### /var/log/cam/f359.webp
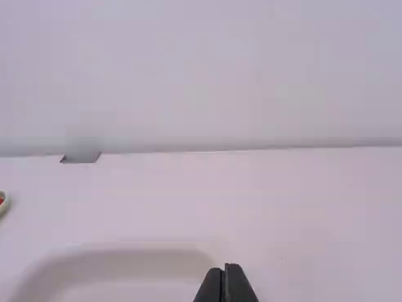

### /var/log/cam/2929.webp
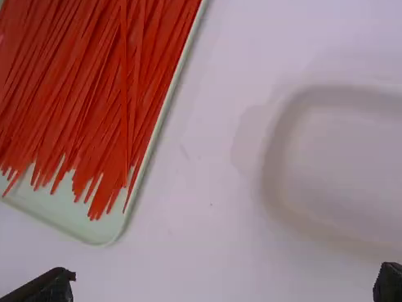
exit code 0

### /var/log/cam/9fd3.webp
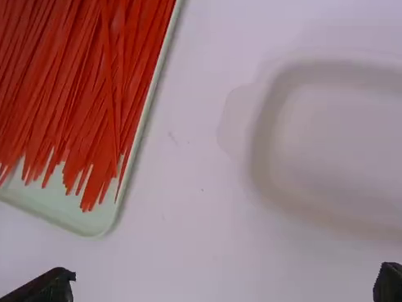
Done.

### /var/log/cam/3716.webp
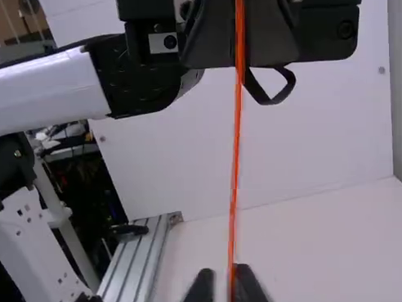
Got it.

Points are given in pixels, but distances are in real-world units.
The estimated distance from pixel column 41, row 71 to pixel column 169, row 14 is 160 mm.
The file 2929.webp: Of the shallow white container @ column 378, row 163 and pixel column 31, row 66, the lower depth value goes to the shallow white container @ column 378, row 163.
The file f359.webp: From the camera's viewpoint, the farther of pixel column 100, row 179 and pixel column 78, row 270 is pixel column 100, row 179.
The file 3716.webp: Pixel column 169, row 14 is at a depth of 144 mm.
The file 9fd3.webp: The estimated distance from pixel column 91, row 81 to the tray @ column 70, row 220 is 152 mm.
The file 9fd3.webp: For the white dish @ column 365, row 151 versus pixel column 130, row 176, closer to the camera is the white dish @ column 365, row 151.
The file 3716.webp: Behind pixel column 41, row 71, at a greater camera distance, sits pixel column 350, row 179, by 607 mm.
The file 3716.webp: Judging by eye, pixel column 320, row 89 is 788 mm from the camera.
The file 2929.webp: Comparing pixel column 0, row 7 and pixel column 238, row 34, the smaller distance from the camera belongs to pixel column 238, row 34.
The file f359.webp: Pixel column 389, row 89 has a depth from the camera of 541 mm.
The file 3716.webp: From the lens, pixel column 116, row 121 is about 838 mm away.
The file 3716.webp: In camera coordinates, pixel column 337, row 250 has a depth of 663 mm.
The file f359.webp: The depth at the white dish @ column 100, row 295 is 317 mm.
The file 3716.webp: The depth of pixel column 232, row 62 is 117 mm.
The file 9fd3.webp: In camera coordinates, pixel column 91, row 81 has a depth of 354 mm.
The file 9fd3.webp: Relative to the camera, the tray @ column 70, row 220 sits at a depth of 357 mm.
